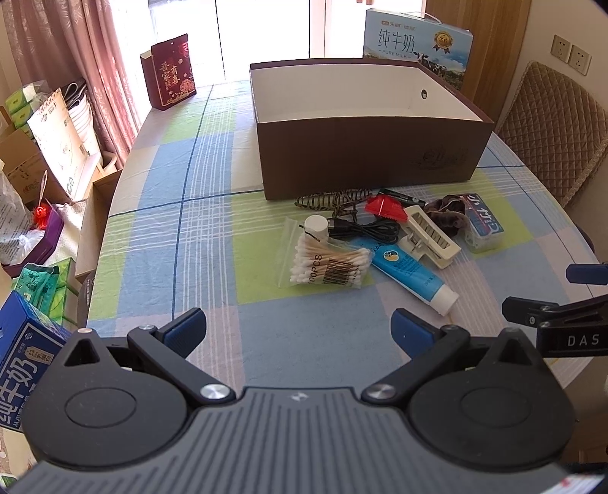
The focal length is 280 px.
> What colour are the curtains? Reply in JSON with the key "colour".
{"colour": "pink"}
> What's the camera's distance to the red packet located at 386,207?
Approximately 32.1 cm
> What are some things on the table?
Open box, cotton swabs, blue tube, black cable
> Am I right that the point located at 485,224 is closer to the camera than the milk carton box located at 418,46, or not? Return a boolean.
True
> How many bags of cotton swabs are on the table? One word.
One
> how far away is the surface at 322,89 from the camera in this shot
Approximately 48.2 cm
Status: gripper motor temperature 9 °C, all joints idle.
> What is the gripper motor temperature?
The gripper motor temperature is 9 °C.
> Could you check if the open brown box located at 365,152 is closer to the camera than 20 cm? Return a boolean.
False
